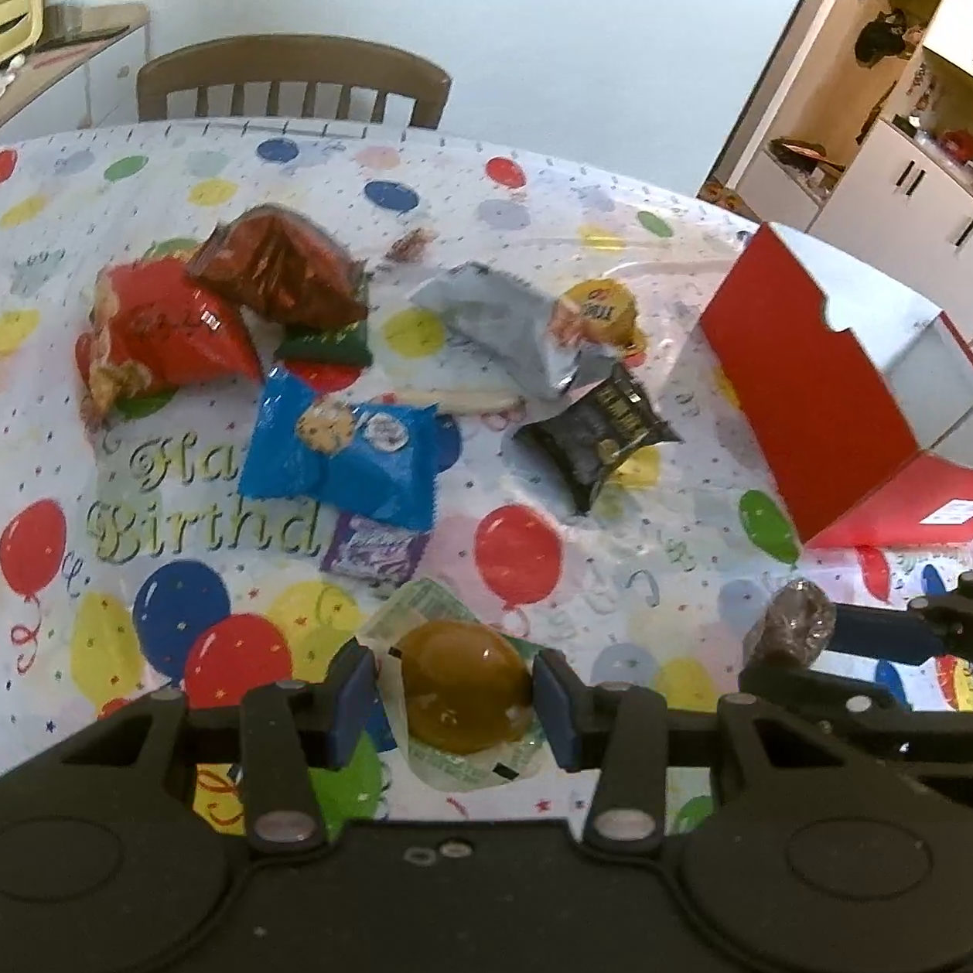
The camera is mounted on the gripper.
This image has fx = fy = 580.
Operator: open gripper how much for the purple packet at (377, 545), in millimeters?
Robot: 25 millimeters
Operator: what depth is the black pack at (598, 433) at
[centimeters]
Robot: 27.4 centimeters
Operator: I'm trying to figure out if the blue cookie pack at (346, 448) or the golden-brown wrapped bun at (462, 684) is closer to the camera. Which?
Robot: the golden-brown wrapped bun
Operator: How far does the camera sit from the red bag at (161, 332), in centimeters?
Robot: 22.4 centimeters
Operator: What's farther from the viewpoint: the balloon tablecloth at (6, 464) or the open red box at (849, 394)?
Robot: the open red box
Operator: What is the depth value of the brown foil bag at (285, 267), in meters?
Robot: 0.254 meters
